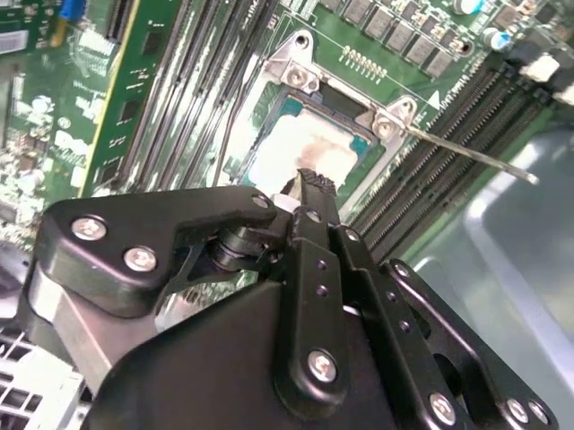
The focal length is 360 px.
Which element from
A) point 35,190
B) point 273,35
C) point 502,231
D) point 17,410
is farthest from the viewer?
point 17,410

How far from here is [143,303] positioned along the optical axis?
0.067m

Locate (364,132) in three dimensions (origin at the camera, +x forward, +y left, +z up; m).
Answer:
(0.166, -0.037, 0.038)

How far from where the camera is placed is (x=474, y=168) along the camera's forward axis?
0.585 feet

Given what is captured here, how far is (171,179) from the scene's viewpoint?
0.608 ft

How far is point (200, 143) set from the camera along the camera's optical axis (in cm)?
17.4

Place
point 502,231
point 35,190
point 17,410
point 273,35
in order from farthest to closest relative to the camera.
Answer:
point 17,410 → point 35,190 → point 502,231 → point 273,35

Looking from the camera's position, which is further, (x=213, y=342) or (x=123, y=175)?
(x=123, y=175)

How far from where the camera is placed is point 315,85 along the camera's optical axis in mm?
156

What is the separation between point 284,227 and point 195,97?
8.3 centimetres

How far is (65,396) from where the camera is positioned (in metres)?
0.230

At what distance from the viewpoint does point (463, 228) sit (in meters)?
0.190

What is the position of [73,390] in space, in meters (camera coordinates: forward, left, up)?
(0.234, 0.141, -0.118)

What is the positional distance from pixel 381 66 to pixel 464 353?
118 mm

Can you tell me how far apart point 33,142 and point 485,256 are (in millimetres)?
230

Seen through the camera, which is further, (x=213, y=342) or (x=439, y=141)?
(x=439, y=141)

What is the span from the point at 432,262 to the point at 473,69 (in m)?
0.102

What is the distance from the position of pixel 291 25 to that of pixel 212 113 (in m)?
0.052

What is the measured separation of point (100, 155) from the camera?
14.9cm

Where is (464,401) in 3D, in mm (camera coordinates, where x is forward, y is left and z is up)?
(90, -46, -48)

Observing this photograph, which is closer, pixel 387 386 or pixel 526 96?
pixel 387 386

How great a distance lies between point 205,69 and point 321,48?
51 millimetres

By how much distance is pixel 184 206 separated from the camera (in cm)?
9.0
